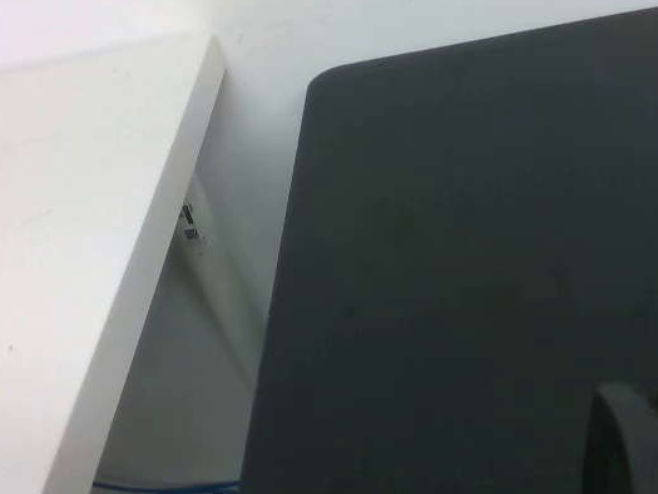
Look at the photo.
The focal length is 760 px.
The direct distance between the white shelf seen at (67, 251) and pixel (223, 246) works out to 0.279 m.
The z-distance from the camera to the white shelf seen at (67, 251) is 0.510 m.
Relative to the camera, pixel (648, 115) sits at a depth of 0.492 m.
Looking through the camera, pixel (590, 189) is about 0.449 m away.
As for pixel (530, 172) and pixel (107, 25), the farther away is pixel (107, 25).
